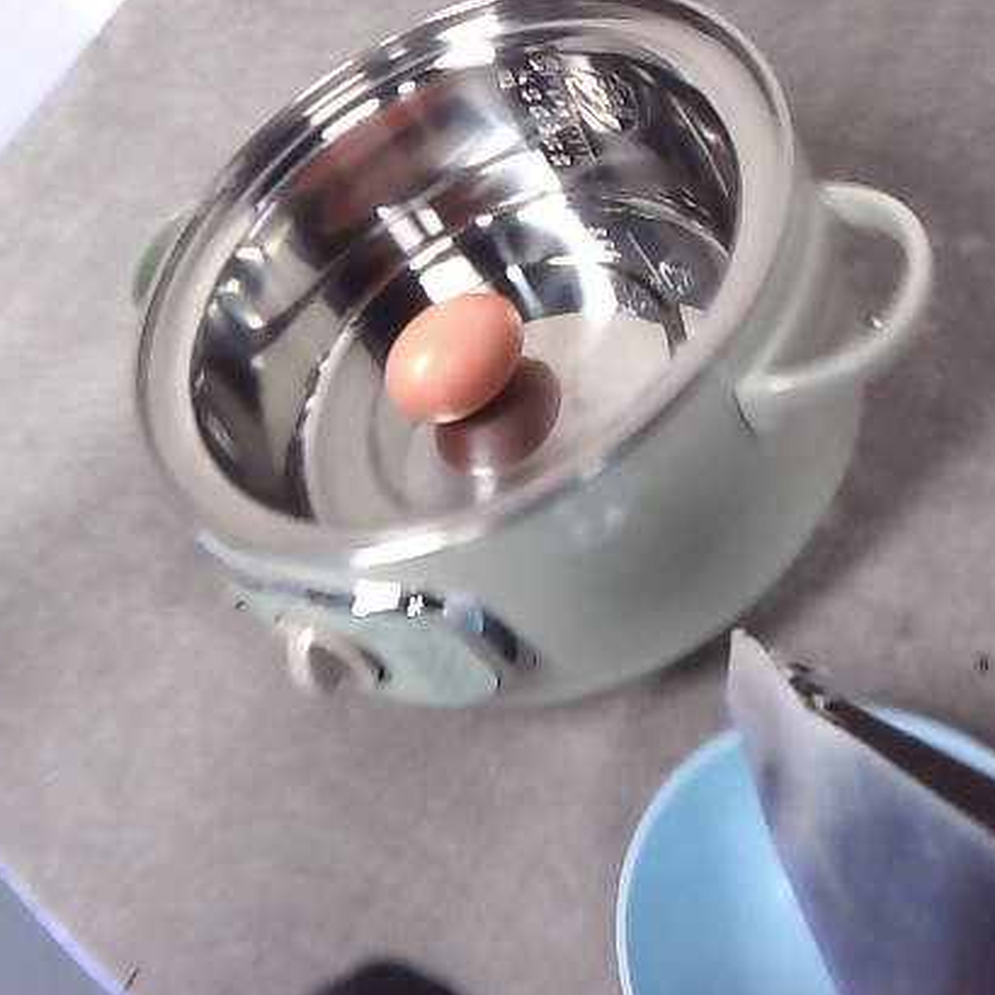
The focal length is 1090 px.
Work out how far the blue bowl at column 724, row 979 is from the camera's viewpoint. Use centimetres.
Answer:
32.0
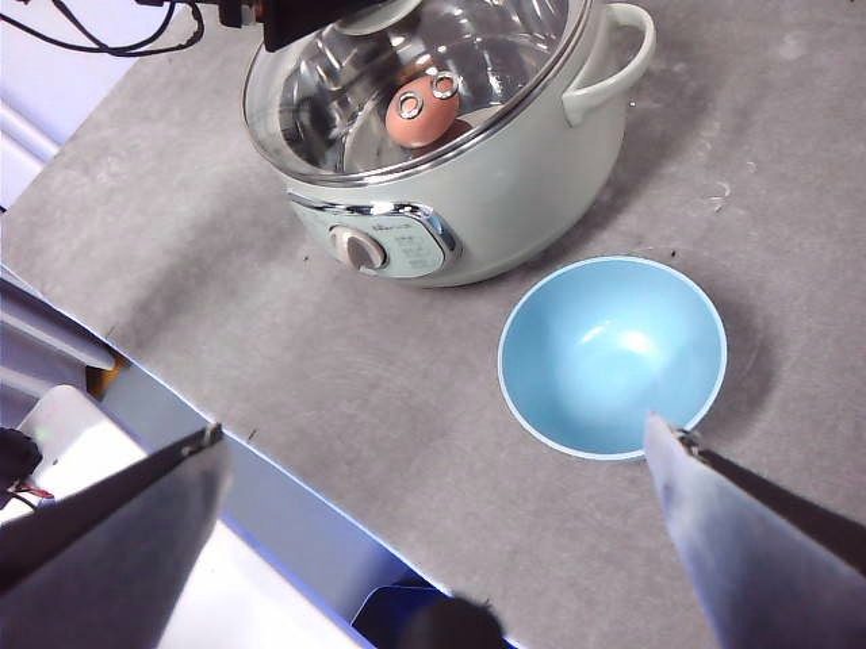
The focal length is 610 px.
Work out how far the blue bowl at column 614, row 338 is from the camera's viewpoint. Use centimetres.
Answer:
37.9
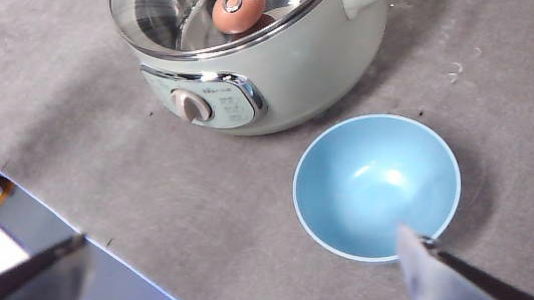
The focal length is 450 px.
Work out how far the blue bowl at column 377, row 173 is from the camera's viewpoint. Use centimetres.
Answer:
38.5
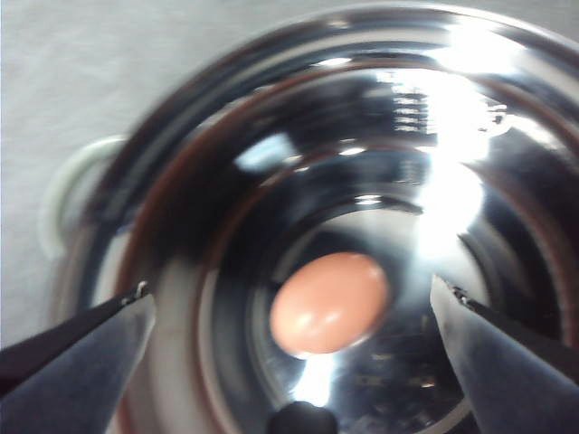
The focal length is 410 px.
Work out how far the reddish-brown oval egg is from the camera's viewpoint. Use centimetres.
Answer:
18.5
